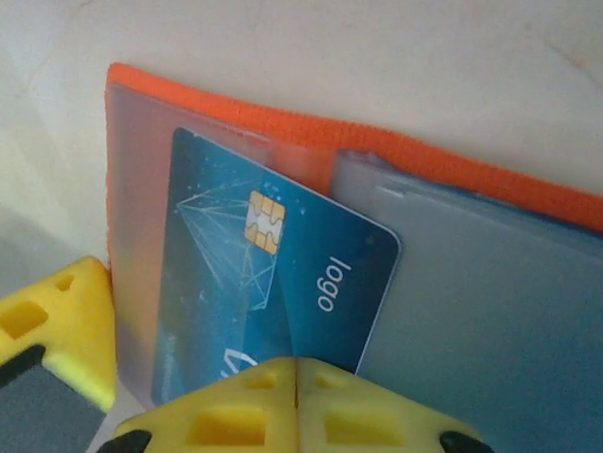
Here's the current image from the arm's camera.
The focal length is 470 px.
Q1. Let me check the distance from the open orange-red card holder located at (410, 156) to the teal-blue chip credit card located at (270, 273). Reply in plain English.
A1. Straight-line distance, the open orange-red card holder located at (410, 156) to the teal-blue chip credit card located at (270, 273): 38 mm.

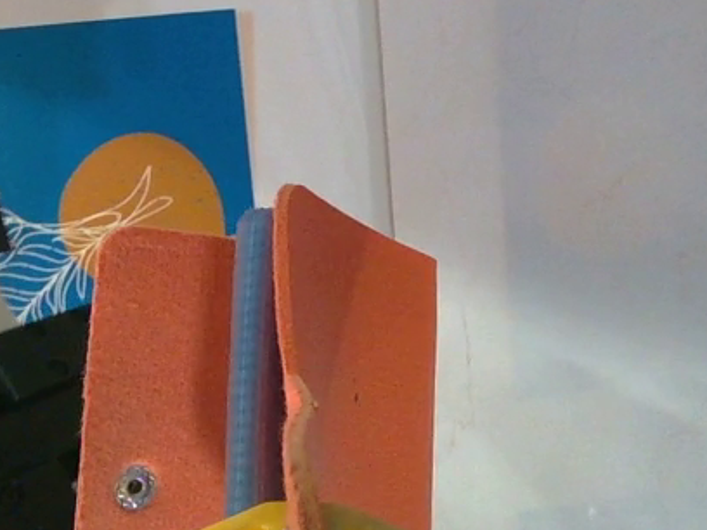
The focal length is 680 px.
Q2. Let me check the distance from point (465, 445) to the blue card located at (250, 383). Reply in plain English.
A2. Straight-line distance, point (465, 445) to the blue card located at (250, 383): 389 mm.

